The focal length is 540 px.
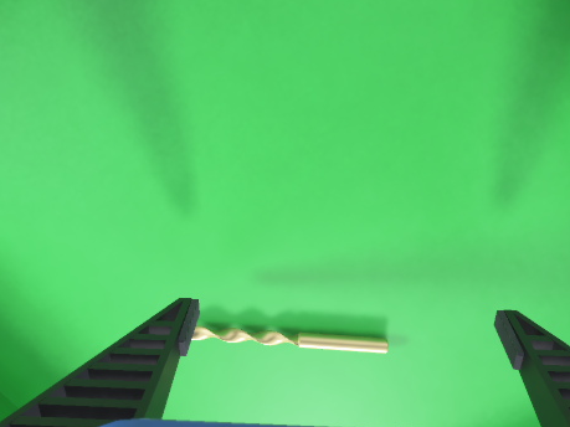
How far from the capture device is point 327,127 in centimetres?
13.9

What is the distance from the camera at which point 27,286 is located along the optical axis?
0.542ft

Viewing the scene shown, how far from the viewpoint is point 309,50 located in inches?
5.14

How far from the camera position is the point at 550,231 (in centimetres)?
15.1

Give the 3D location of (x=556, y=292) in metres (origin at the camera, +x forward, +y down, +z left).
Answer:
(0.160, 0.023, -0.081)

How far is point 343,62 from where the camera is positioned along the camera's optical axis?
13.2cm

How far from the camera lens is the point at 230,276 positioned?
6.34 inches

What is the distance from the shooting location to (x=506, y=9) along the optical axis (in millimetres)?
125

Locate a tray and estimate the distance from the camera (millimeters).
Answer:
(268,142), 142 millimeters

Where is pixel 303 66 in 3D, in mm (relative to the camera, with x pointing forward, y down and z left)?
(132, -37, -5)

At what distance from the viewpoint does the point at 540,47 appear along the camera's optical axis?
12.8 cm
